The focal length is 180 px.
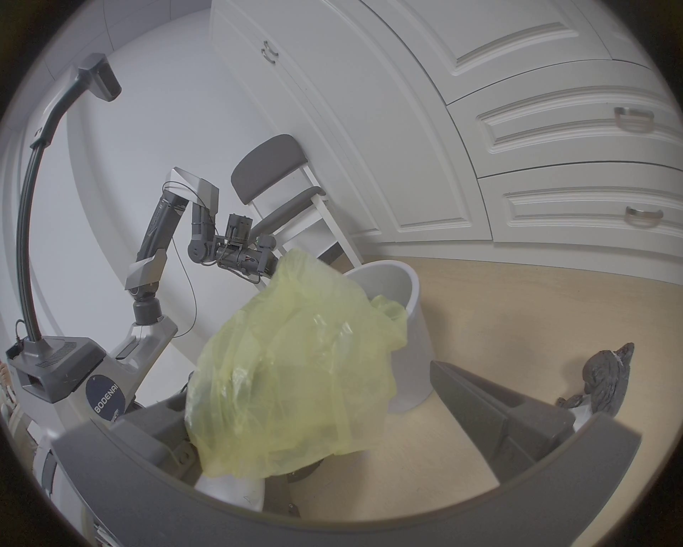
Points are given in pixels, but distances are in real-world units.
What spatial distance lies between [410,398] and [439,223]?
0.500m

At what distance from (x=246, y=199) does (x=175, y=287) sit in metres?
0.691

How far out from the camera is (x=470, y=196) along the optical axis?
0.393 m

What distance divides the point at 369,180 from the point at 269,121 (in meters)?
0.684

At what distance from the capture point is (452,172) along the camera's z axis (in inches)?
15.23

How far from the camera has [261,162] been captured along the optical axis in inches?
29.57

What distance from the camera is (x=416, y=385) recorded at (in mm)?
265

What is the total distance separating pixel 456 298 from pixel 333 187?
2.283 ft

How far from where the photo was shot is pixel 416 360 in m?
0.244

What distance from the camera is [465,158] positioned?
33.6 centimetres

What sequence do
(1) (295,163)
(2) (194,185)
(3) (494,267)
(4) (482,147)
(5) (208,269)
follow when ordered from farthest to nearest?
1. (5) (208,269)
2. (1) (295,163)
3. (3) (494,267)
4. (2) (194,185)
5. (4) (482,147)

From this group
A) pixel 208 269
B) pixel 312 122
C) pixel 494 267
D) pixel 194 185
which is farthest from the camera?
pixel 208 269

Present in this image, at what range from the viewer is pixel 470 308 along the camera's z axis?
406mm

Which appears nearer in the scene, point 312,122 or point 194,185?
point 194,185

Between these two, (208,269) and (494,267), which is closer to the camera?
(494,267)

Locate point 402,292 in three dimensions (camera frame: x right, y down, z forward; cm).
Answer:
(11.5, 3.4, 33.5)

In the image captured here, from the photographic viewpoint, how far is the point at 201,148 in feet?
2.506

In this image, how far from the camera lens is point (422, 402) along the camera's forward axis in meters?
0.302

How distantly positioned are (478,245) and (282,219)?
23.39 inches

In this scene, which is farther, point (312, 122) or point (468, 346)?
point (312, 122)

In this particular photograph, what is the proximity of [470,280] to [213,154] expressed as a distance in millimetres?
1362

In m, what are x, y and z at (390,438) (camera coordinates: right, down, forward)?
(0.094, 0.311, 0.271)

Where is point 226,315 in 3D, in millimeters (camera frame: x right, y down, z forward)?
(-710, 252, 1013)
